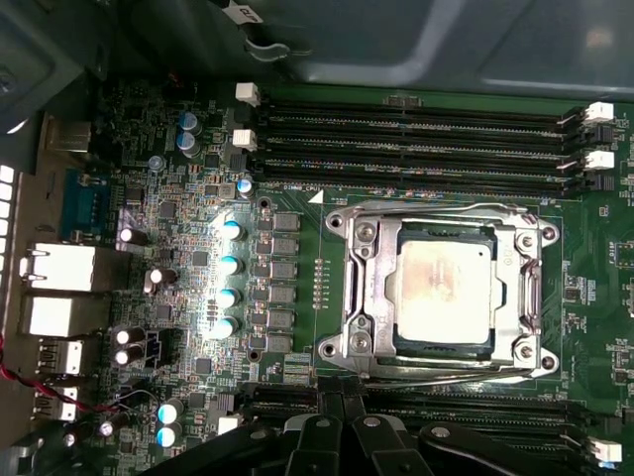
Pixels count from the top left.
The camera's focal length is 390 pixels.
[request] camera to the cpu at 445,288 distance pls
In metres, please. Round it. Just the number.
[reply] 0.16
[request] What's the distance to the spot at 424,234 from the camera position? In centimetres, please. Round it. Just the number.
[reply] 17
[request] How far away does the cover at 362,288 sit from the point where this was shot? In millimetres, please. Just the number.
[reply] 166
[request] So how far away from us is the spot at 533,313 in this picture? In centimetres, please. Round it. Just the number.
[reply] 16
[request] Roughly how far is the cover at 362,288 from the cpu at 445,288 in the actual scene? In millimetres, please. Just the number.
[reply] 35
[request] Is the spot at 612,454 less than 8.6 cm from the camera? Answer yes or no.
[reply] No
